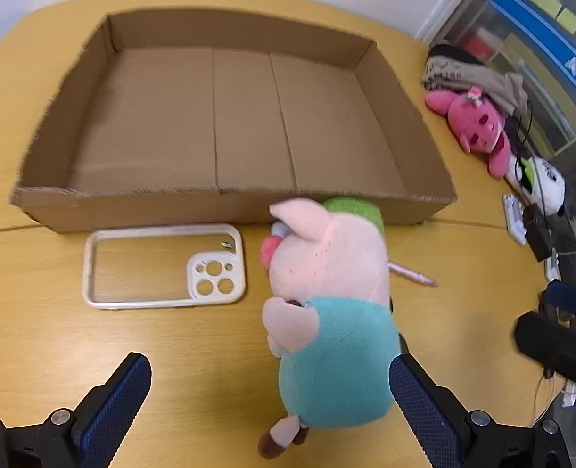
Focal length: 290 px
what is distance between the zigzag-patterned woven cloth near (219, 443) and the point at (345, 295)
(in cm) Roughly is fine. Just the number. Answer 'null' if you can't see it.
null
Give the pixel coordinates of the phone case. Answer 'null' if you can't see it.
(165, 266)
Kindly provide the distance between the cardboard box near (226, 209) and the point at (326, 268). (in cm) Roughly is fine. Just the number. Answer 'null' if you can't see it.
10
